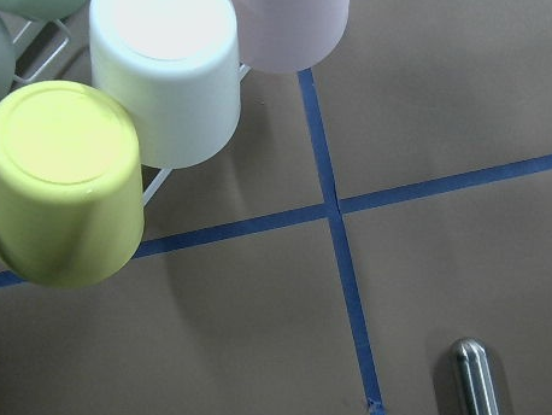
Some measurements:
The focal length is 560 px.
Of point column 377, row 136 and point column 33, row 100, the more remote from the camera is point column 377, row 136.
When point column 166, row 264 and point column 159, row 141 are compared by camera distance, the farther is point column 166, row 264.
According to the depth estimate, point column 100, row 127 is 9.2 inches from the camera.
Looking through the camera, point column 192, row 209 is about 14.8 inches away.
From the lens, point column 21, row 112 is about 9.0 inches away.
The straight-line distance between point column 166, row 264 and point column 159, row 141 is 5.2 inches.
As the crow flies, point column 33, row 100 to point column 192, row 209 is 6.1 inches.
